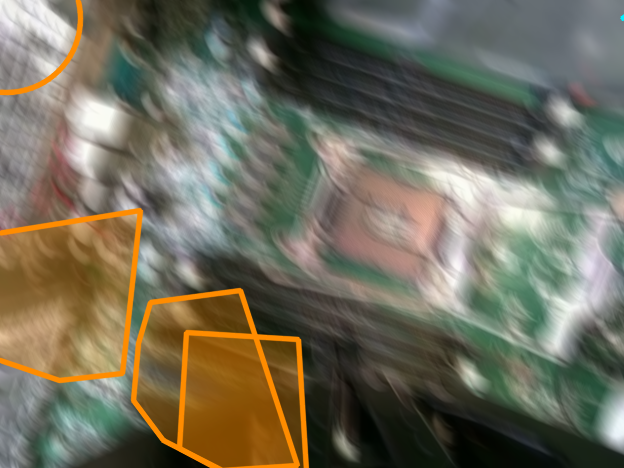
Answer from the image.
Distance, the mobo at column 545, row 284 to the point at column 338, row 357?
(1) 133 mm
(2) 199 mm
1

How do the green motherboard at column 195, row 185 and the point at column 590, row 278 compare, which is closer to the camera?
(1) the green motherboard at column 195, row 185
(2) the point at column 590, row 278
2

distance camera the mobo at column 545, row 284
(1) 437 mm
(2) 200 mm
2

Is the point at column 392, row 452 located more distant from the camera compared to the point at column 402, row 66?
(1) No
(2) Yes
1

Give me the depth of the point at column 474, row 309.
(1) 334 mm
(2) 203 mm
2

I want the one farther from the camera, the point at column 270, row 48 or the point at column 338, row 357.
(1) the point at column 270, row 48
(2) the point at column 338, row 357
1

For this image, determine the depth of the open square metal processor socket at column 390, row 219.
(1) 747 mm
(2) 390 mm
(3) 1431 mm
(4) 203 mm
4

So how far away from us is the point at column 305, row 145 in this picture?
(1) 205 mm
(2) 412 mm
1

